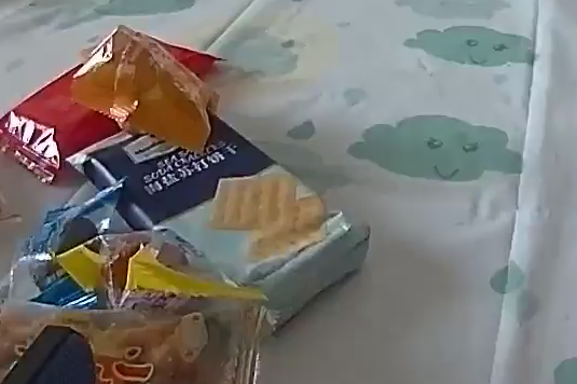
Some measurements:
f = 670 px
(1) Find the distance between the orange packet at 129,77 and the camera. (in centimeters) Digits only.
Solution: 24.7
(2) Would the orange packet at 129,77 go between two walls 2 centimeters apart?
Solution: No
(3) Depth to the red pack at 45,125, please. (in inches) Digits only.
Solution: 10.7
